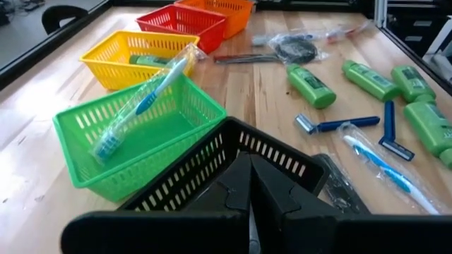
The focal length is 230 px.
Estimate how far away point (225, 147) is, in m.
0.255
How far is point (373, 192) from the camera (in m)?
0.244
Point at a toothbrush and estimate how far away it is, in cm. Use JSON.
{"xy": [109, 143], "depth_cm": 26.5}
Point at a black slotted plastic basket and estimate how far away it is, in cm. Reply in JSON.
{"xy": [187, 176], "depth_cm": 22.2}
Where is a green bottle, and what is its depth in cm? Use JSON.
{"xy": [319, 95], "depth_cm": 33.0}
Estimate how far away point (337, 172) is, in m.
0.259
